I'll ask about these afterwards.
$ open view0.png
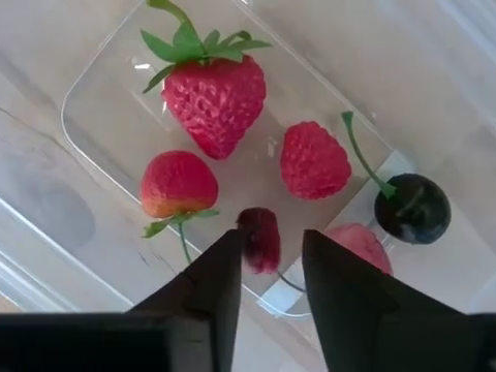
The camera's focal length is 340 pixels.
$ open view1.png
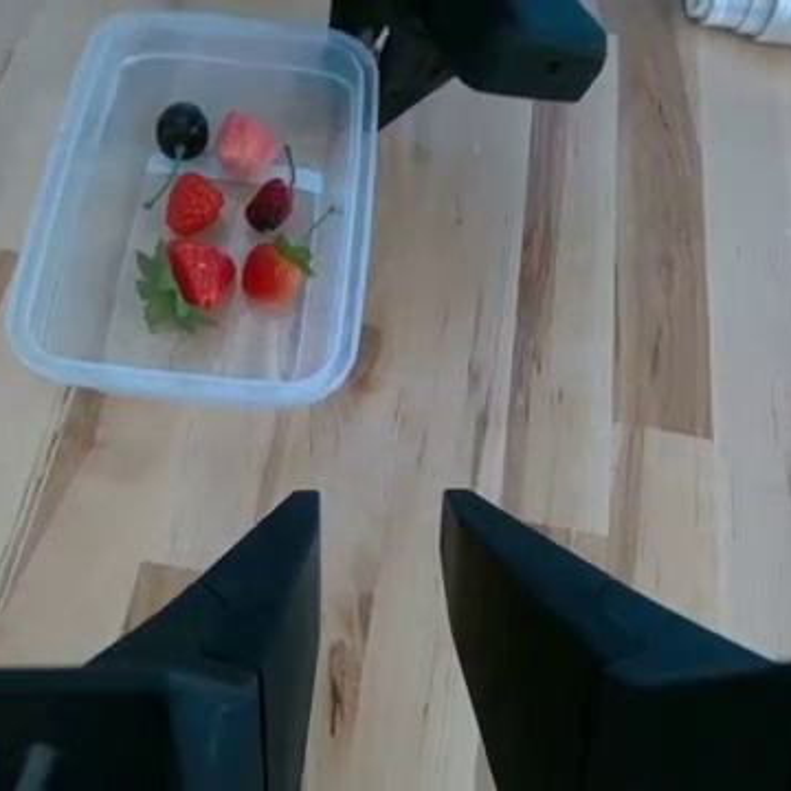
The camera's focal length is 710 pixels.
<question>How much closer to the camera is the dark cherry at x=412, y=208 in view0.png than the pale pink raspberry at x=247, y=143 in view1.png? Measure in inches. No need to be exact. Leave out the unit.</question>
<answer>8</answer>
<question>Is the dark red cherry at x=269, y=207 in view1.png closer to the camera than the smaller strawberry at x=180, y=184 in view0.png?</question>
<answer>No</answer>
